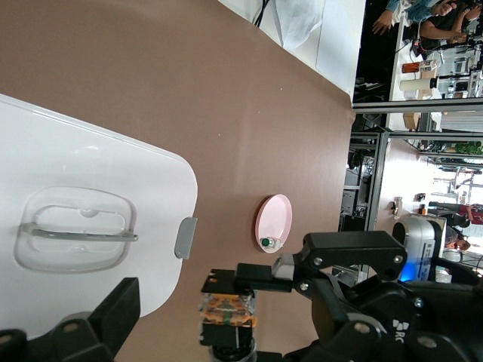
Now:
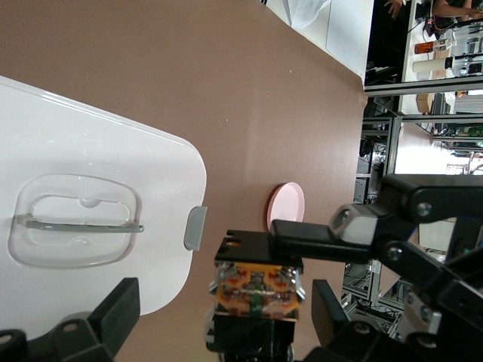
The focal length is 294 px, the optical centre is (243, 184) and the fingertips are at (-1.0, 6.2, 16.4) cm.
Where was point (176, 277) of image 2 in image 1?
[167, 283]
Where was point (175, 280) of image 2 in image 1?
[166, 286]
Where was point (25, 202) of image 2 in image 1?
[30, 212]
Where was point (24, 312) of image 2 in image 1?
[26, 313]
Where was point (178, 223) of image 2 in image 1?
[170, 233]
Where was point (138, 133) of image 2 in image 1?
[135, 150]
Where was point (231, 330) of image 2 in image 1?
[213, 332]
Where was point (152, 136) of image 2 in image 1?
[148, 151]
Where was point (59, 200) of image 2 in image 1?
[62, 210]
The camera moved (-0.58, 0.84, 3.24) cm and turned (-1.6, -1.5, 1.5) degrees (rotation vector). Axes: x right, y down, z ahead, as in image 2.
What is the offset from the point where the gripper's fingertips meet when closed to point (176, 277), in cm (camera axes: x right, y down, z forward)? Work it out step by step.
Same point in image 1: (167, 283)
Lens distortion: small
Corrected for the turn = (167, 283) rotated by (1.6, 1.5, -1.5) degrees = (178, 275)
Disparity in x = 178 - 176 = 2 px, too small to triangulate
Depth ≈ 40.6 cm
Right of the camera ≈ -9.3 cm
Down from the camera ≈ 13.0 cm
From the fingertips = (right, down, depth) - fingertips = (-9.3, 13.0, 40.6) - (-1.0, 6.2, 16.4) = (-8.3, 6.8, 24.2) cm
Would closing now pinch that exact spot? no
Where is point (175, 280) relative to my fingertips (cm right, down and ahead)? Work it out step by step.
Same point in image 1: (166, 286)
Lens distortion: small
Corrected for the turn = (166, 286) rotated by (1.6, 1.5, -1.5) degrees = (177, 278)
Disparity in x = 177 - 175 = 2 px, too small to triangulate
Depth ≈ 40.5 cm
Right of the camera ≈ -9.5 cm
Down from the camera ≈ 13.4 cm
From the fingertips = (right, down, depth) - fingertips = (-9.5, 13.4, 40.5) - (-1.0, 6.2, 16.4) = (-8.5, 7.2, 24.1) cm
Would closing now pinch that exact spot? no
